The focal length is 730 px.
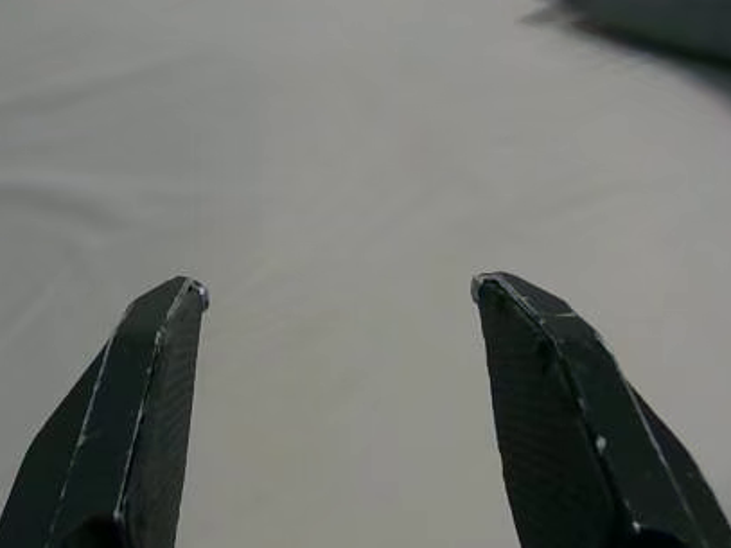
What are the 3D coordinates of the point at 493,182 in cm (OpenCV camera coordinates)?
(8.8, -6.5, 52.7)

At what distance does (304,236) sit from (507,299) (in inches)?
16.07

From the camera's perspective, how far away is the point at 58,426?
2.99 inches

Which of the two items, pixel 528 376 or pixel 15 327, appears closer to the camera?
pixel 528 376

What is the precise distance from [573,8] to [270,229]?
33.7cm

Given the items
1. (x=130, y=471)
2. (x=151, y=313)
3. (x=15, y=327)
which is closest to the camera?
(x=130, y=471)

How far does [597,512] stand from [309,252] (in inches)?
16.89

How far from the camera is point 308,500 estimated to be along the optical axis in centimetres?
40.1

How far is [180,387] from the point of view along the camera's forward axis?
0.10m

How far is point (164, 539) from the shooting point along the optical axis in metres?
0.08

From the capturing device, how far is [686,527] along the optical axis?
72 mm

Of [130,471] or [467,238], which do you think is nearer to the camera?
[130,471]

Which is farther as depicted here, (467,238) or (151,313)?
(467,238)

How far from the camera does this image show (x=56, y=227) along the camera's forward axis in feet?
1.74

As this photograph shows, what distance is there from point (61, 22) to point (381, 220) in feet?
1.45

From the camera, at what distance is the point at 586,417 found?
0.08 meters

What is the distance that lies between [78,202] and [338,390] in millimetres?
262

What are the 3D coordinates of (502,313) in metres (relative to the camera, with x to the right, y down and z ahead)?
(0.019, 0.005, 0.107)

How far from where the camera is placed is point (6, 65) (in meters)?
0.69

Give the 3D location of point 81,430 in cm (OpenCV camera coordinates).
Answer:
(-2.9, 1.6, 7.5)

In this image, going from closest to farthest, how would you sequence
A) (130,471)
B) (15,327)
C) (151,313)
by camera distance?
(130,471) → (151,313) → (15,327)

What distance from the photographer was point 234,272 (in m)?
0.49

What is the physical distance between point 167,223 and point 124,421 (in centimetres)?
46.5
